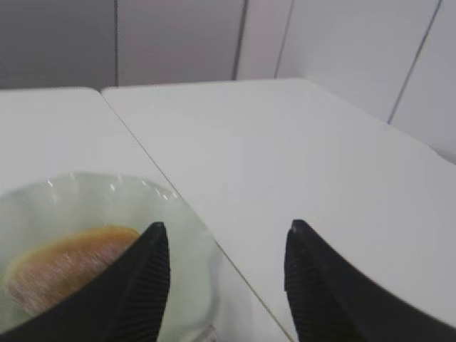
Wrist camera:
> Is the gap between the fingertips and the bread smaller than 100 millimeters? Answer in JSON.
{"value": false}
